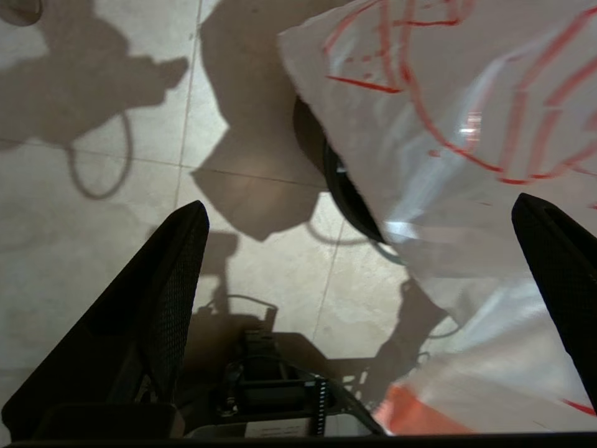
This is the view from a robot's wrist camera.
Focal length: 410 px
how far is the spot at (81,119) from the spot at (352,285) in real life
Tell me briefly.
The spot at (81,119) lies at a distance from the spot at (352,285) of about 56.1 cm.
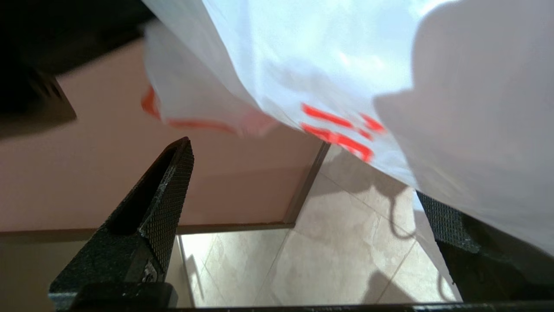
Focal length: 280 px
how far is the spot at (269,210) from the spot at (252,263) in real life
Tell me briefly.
The spot at (269,210) lies at a distance from the spot at (252,263) of about 28.6 cm.
